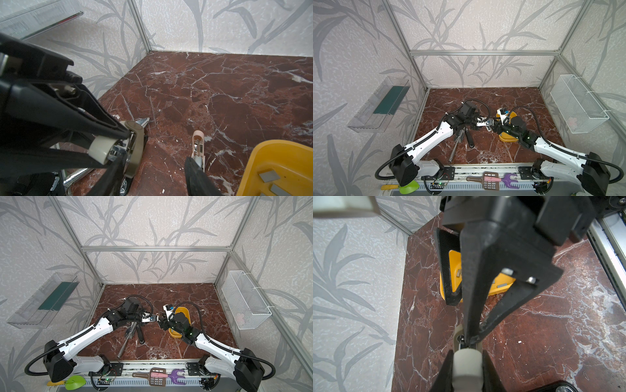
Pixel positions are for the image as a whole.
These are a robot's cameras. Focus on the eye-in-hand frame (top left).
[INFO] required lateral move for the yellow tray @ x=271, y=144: Right
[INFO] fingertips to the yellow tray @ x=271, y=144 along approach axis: 6.7 cm
